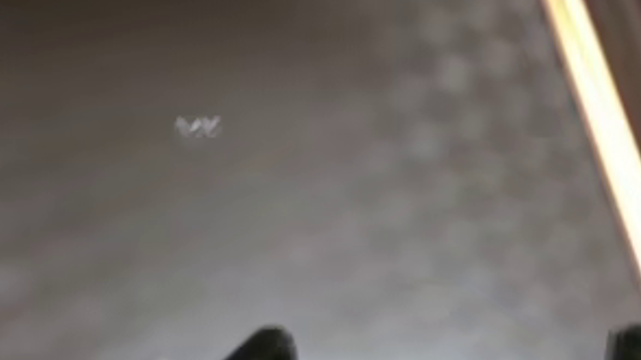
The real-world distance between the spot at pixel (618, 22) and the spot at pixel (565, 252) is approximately 3.4 in.
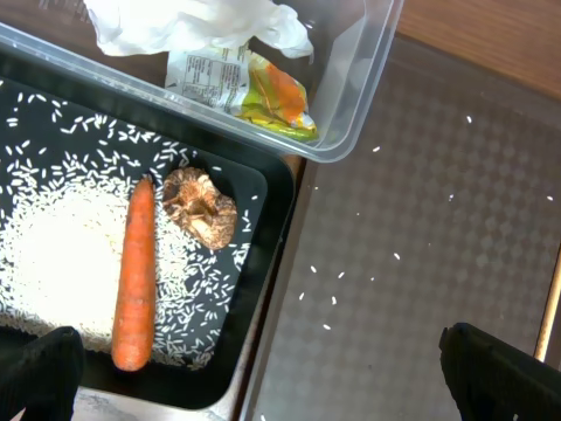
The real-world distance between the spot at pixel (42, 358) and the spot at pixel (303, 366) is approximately 10.5 in.
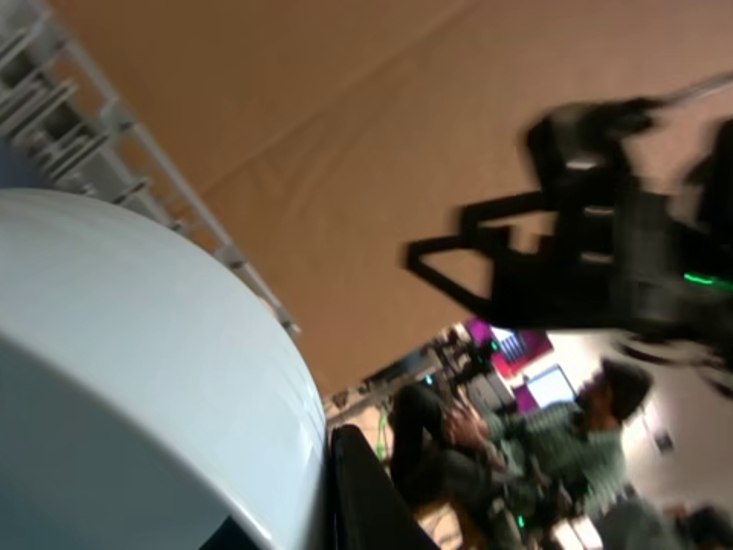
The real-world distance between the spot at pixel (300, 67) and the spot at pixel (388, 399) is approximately 69.8 in.
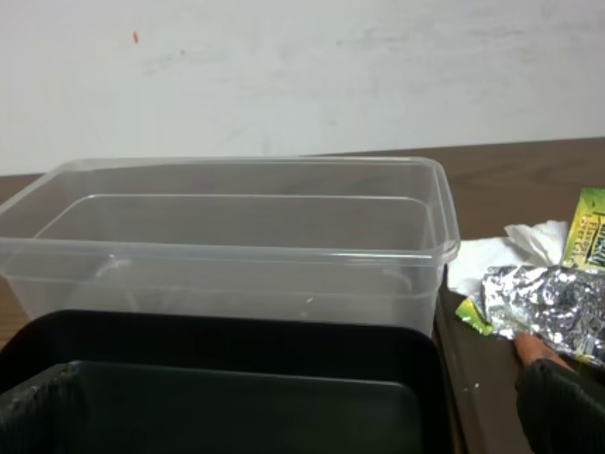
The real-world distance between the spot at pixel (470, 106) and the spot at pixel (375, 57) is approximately 5.5 in.
